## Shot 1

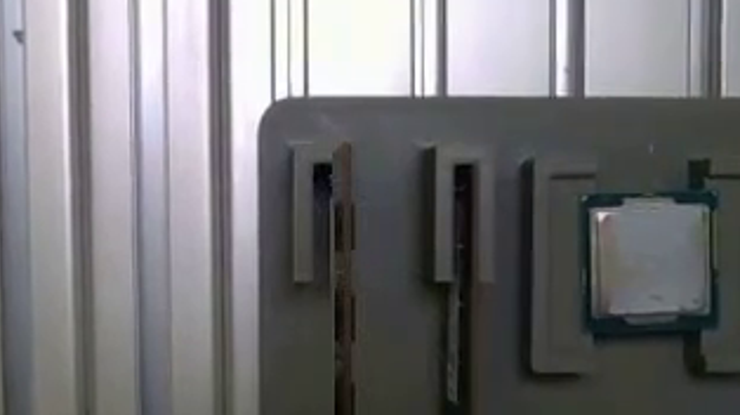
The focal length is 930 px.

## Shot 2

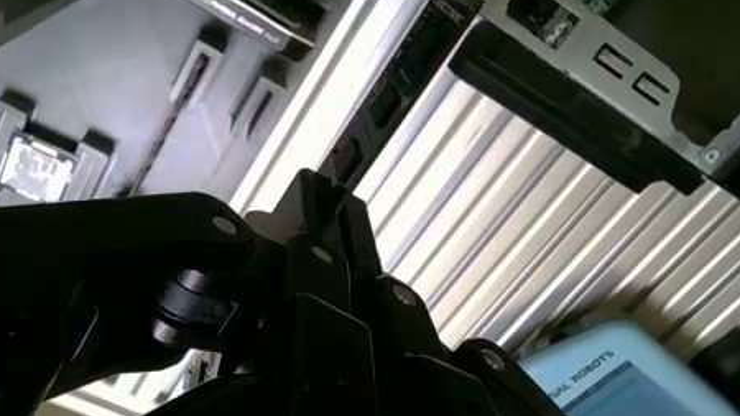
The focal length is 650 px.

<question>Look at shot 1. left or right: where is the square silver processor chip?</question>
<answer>Right</answer>
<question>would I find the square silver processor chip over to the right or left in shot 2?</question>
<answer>Left</answer>
